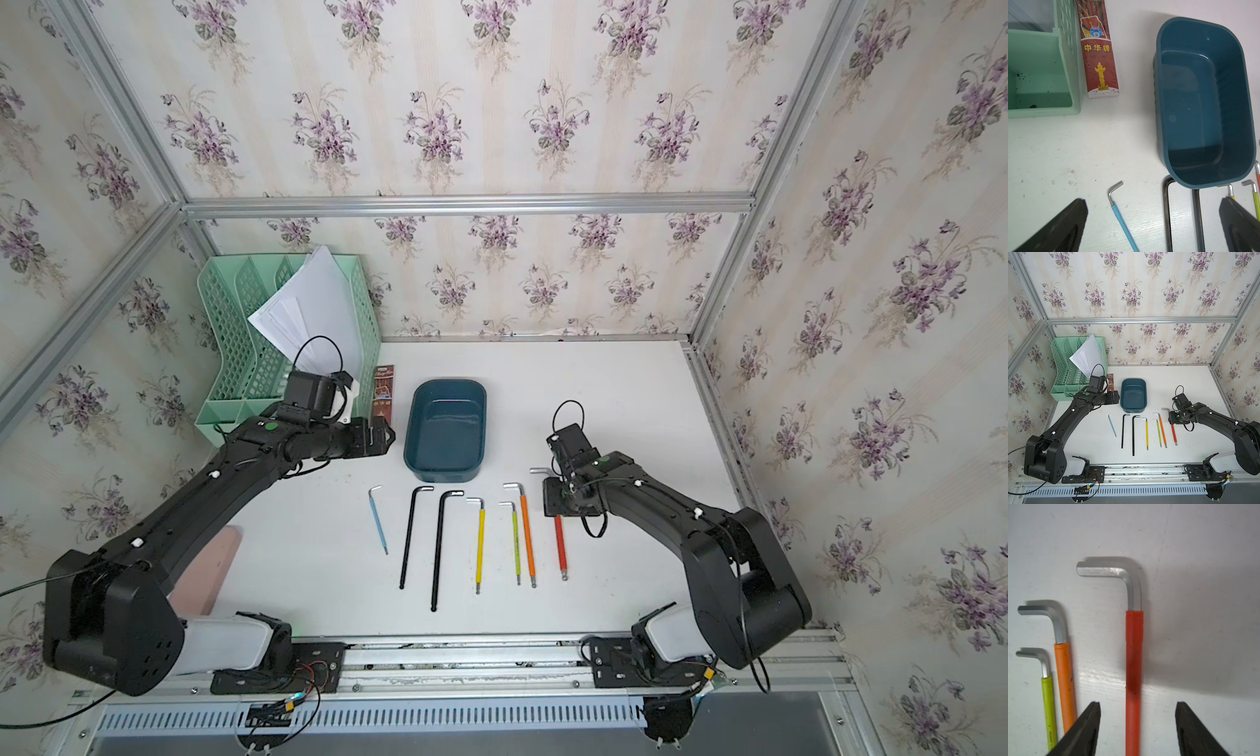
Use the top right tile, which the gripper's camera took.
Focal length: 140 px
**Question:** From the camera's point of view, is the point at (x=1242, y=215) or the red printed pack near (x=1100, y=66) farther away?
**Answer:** red printed pack near (x=1100, y=66)

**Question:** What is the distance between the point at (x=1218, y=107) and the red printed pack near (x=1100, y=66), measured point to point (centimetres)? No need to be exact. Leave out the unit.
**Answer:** 24

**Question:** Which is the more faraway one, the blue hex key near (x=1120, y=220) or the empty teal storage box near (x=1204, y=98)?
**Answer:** empty teal storage box

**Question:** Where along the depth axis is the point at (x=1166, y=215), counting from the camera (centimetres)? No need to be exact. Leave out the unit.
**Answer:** 24

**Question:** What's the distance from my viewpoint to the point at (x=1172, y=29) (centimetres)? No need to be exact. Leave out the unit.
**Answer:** 22

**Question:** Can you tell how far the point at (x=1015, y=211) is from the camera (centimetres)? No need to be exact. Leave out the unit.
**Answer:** 22

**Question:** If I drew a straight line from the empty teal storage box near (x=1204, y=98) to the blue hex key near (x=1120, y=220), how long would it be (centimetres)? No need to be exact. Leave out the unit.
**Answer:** 26

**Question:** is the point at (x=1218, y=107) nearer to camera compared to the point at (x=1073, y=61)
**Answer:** No

